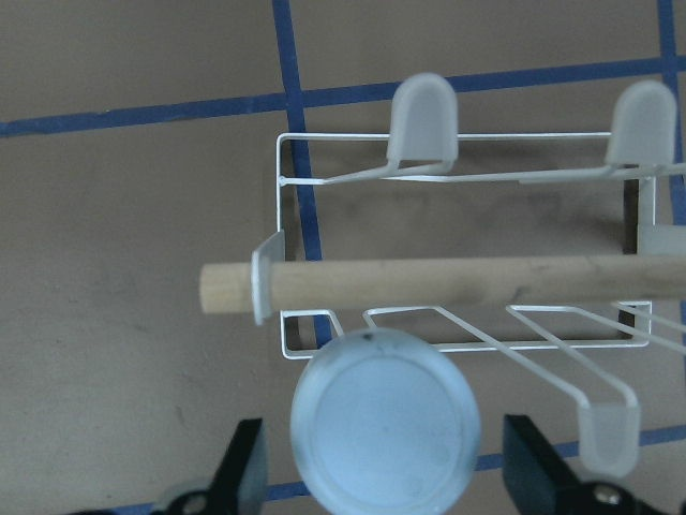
Prompt: Describe the move, relative to the hand, that would put the fingertips at the wooden peg at x=450, y=281. Round it. Write numbers in words.
Response: Two centimetres right, five centimetres up, two centimetres back

